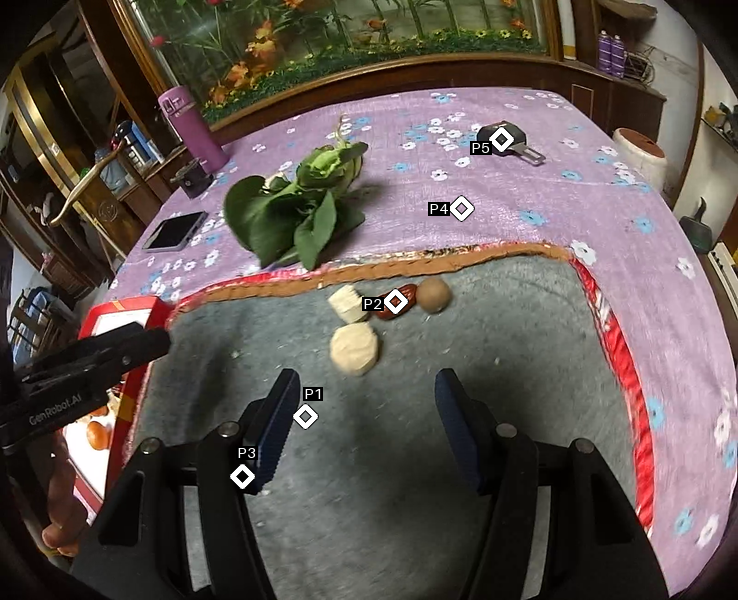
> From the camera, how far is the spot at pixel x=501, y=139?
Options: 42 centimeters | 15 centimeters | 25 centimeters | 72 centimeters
25 centimeters
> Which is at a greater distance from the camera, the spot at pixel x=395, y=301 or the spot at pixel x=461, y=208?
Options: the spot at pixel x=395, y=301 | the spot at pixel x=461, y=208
the spot at pixel x=461, y=208
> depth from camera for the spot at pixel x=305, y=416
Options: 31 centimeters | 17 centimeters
17 centimeters
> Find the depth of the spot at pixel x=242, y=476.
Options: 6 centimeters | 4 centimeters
6 centimeters
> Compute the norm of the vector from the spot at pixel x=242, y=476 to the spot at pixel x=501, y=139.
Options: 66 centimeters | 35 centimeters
35 centimeters
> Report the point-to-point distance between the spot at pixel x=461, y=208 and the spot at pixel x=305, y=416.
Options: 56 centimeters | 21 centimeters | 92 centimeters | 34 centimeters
21 centimeters
